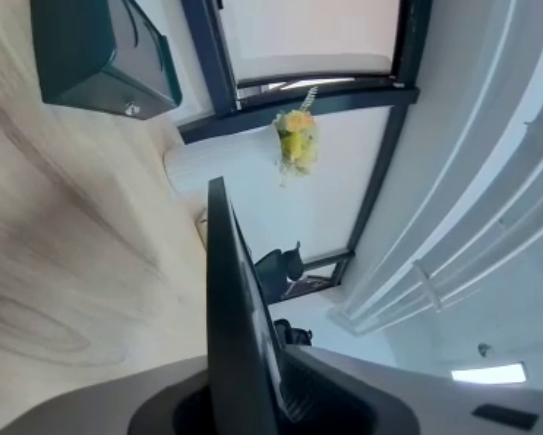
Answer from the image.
The camera depth at the spot at (346, 350) is 3.100 meters.
Comparing how far the spot at (332, 277) and the spot at (88, 217) are from the camera, the farther is the spot at (332, 277).
The actual distance between the spot at (154, 325) and the spot at (363, 227) is close to 1.958 meters.
The segment joining the spot at (119, 195) and the spot at (332, 277) has a length of 2.918 meters.
